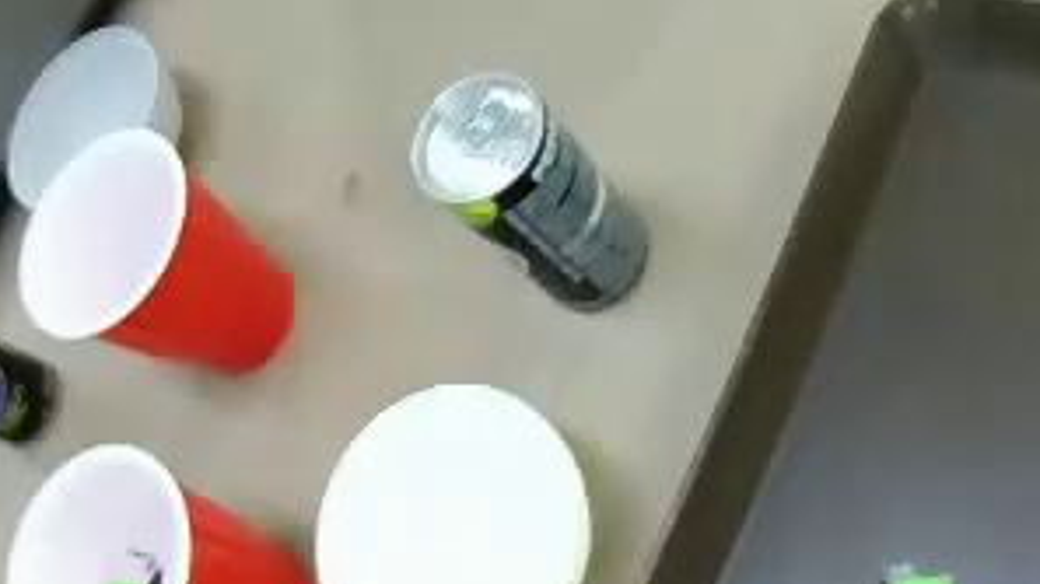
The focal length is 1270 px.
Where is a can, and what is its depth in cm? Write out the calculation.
Pixel: (495, 155)
Edges: (491, 236), (580, 147)
Span in pixels = √((580 − 491)² + (236 − 147)²) = 126 px
Actual span ≈ 4.6 cm
Distance = focal length × actual span ÷ span in pixels = 1270 × 4.6 ÷ 126 = 46.4 cm
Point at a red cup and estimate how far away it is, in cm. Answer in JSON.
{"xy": [134, 253], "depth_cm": 54.3}
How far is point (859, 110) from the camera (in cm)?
48.7
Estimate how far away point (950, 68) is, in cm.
49.6
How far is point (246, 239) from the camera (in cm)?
58.4
